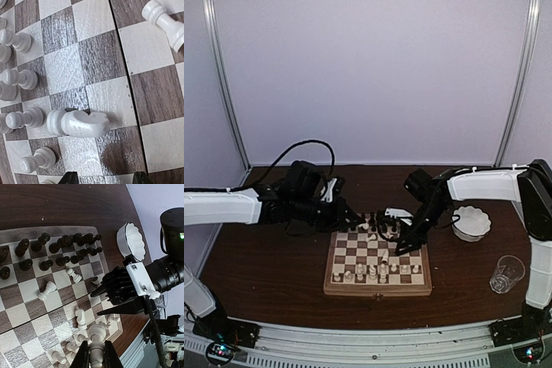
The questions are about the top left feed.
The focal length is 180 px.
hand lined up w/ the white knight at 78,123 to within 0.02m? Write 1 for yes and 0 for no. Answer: 0
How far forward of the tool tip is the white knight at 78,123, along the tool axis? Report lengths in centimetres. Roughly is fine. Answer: 2
